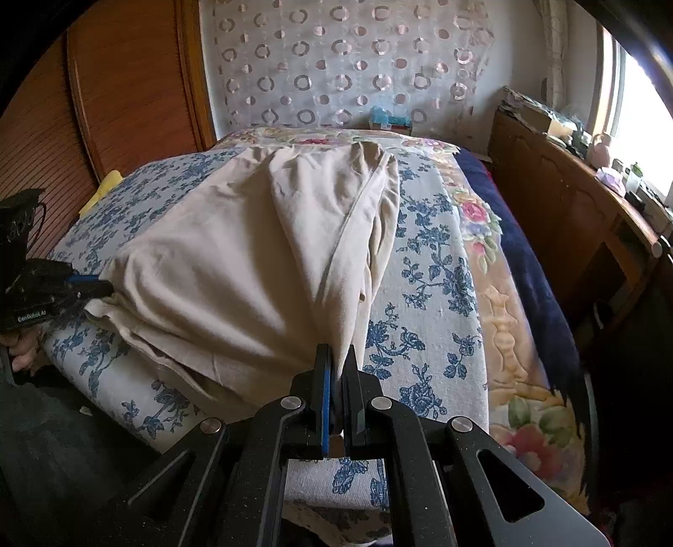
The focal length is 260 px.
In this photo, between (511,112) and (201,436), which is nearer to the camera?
(201,436)

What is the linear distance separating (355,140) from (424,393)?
1361 mm

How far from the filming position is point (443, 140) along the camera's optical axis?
67.78 inches

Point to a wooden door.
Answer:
[105,93]

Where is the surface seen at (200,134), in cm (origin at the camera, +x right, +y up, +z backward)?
(-75.0, 86.8, -113.8)

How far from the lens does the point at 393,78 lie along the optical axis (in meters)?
1.45

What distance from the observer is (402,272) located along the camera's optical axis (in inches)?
8.18

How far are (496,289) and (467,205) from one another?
15.71 inches

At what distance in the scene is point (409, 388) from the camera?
144 millimetres

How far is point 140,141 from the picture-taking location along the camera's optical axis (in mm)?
766

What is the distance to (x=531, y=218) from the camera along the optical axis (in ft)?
3.84

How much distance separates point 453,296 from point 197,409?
0.666 ft

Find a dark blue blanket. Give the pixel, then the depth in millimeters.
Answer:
(517, 253), 632 millimeters

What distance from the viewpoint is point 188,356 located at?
15.0 cm

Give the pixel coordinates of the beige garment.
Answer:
[236,261]

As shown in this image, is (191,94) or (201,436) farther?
(191,94)

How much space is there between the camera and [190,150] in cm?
111.8

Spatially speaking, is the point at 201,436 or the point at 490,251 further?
the point at 490,251

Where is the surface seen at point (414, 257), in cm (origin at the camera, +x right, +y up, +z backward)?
(7.1, 2.7, -21.8)

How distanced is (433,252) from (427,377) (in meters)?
0.12
